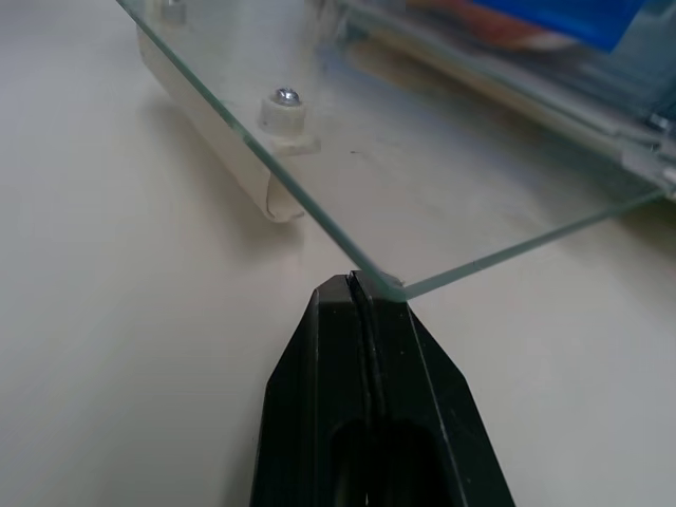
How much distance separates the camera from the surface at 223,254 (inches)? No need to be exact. 5 in
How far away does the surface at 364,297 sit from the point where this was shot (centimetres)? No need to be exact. 8 cm
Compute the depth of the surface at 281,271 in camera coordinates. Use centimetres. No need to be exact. 13 cm
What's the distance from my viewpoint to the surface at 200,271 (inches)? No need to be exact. 5 in
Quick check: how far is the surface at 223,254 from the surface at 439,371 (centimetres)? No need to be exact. 9 cm
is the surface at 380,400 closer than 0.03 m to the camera Nope
